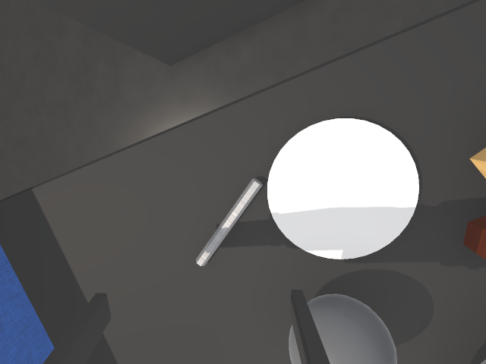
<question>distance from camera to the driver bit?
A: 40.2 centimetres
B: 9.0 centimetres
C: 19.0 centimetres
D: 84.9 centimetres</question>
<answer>C</answer>
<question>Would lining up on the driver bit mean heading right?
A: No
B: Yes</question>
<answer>B</answer>
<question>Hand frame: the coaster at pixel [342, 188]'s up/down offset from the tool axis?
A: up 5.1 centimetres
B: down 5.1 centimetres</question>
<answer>A</answer>
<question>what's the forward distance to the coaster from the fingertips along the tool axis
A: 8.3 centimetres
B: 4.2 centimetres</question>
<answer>B</answer>
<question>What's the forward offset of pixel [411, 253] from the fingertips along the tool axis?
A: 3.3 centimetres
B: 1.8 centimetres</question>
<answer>A</answer>
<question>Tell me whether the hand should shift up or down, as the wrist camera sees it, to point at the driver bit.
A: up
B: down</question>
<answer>A</answer>
